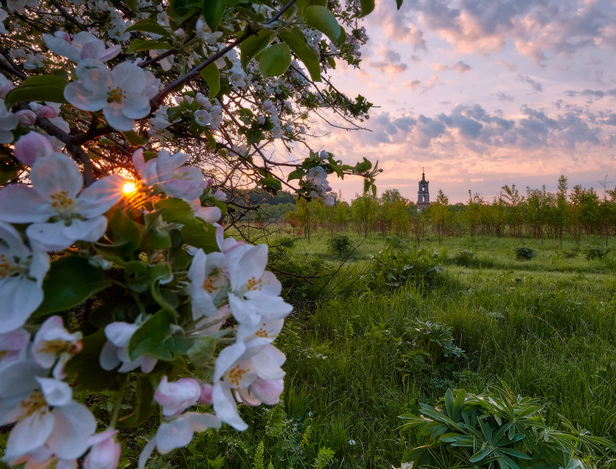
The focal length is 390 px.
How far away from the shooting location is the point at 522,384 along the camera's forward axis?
2.60 metres

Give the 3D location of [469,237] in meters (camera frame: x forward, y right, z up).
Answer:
(16.64, 6.74, -0.14)

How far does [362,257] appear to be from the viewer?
8150 millimetres

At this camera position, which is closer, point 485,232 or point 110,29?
point 110,29

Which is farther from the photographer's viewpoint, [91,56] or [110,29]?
[110,29]

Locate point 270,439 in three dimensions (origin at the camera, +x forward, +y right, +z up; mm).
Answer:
(1985, -193, -1026)

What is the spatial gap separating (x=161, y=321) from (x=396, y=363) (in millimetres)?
2649

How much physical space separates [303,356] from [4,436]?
173cm

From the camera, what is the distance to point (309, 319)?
361cm

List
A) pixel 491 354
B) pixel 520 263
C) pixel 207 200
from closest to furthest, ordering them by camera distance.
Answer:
pixel 207 200, pixel 491 354, pixel 520 263

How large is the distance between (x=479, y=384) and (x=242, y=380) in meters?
2.50

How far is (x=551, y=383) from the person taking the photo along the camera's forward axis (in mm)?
2585

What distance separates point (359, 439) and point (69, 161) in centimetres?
211

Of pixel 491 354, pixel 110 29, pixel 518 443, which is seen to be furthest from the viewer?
pixel 491 354

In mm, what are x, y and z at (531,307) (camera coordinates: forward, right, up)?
(3873, 2153, -700)

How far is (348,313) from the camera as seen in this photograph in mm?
3701

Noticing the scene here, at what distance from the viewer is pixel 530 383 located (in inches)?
101

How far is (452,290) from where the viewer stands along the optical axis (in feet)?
15.1

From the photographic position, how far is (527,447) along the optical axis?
49.3 inches

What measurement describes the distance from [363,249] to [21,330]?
972 cm

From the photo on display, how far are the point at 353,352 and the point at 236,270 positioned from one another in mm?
2644

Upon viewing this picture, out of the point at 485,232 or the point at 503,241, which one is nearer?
the point at 503,241

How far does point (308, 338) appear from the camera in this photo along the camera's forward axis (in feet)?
10.5
